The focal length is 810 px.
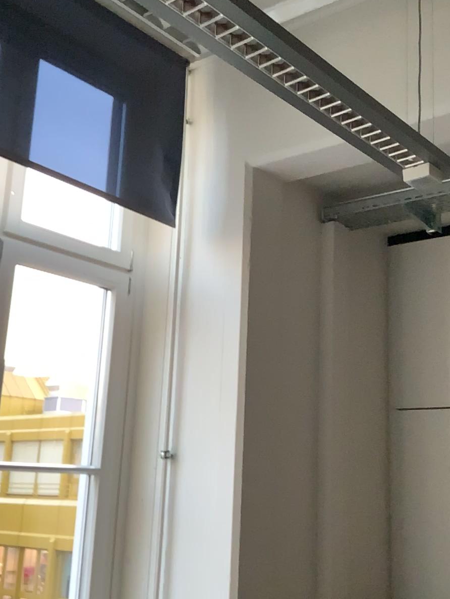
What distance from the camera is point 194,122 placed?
11.3 ft

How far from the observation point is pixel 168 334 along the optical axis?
3.26 m

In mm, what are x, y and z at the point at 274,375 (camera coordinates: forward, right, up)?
(3241, 200, -305)

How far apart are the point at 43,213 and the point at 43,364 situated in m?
0.81

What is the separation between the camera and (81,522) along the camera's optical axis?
3.24 metres

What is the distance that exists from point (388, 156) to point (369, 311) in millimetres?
1616

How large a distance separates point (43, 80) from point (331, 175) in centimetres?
124

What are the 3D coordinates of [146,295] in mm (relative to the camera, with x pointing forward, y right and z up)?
(3319, -321, 14)

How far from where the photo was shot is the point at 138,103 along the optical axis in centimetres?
352

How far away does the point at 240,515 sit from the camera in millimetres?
2941

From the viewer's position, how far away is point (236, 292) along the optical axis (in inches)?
122

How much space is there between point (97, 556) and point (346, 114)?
6.57ft

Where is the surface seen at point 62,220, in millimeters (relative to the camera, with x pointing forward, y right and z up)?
(3229, -640, 313)

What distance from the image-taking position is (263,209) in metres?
3.31

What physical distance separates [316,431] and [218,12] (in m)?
2.10

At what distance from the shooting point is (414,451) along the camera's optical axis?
12.0 feet

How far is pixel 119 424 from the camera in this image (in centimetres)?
327
